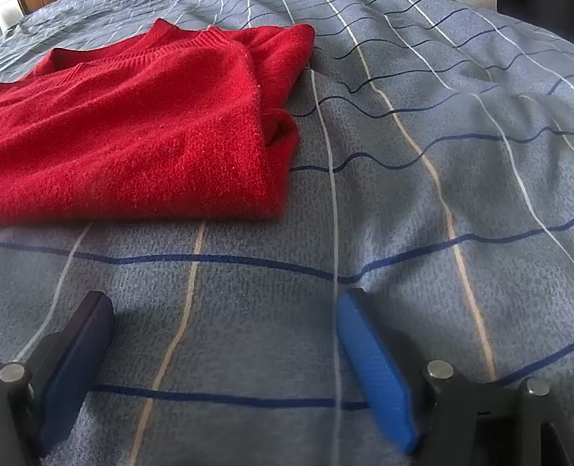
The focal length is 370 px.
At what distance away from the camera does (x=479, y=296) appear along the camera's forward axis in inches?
4.01

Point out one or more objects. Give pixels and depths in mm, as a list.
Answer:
- folded red knitted sweater (98, 141): 152 mm

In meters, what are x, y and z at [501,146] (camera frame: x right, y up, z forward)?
(0.105, 0.038, 0.152)

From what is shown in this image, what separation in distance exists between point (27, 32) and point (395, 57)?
3.808 ft

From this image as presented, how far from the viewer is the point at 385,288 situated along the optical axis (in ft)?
0.368

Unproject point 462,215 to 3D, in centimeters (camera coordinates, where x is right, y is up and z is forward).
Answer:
(6.5, 0.5, 12.4)

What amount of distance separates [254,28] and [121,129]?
169mm

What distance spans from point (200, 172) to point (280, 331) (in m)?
0.063

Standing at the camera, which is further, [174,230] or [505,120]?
[505,120]

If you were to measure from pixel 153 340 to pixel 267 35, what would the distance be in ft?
0.802

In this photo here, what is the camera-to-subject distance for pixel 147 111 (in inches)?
6.75

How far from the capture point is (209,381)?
9.1 cm

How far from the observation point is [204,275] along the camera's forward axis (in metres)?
0.116

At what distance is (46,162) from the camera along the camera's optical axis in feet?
0.469

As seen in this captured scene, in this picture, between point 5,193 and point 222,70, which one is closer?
point 5,193

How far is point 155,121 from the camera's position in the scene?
0.163 meters

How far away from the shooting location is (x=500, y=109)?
172 mm

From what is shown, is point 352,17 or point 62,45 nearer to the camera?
point 352,17
